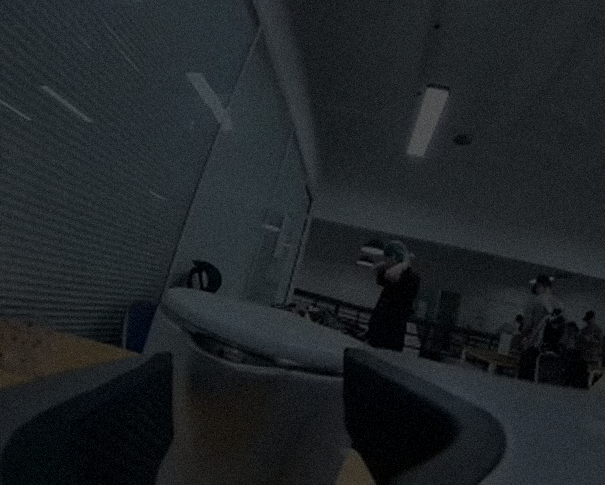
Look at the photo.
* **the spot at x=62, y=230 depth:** 61 centimetres
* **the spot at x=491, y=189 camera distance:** 430 centimetres
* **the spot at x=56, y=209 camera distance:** 58 centimetres
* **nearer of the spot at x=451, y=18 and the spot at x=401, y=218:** the spot at x=451, y=18
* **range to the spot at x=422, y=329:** 498 centimetres
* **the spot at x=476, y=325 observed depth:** 500 centimetres
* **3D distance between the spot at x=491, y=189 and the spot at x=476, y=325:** 247 centimetres
